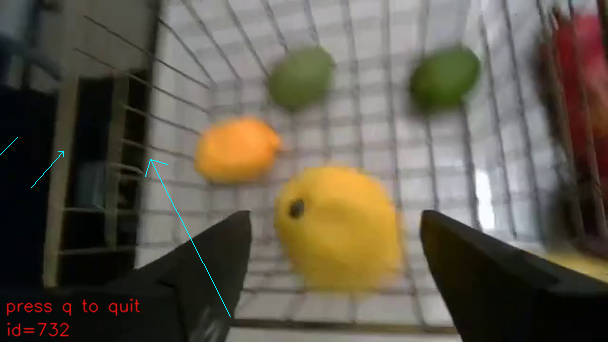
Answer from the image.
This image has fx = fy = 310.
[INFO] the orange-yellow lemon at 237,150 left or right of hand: left
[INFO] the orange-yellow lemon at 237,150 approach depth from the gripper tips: 12.3 centimetres
